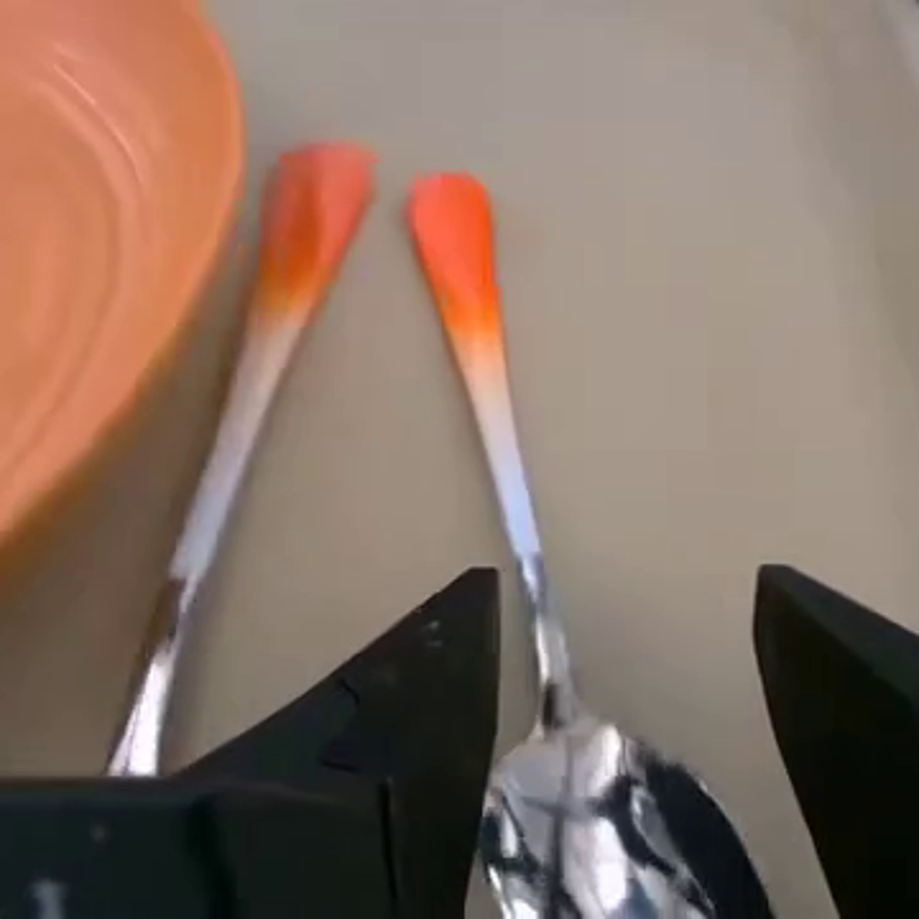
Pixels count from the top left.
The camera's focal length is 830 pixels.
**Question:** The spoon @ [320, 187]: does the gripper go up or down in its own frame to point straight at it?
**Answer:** up

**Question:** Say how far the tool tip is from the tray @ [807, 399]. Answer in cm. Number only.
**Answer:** 6.2

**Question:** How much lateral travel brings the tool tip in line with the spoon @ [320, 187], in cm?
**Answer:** 5.7 to the left

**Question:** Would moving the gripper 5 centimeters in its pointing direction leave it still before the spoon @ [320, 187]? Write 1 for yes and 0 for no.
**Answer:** 1

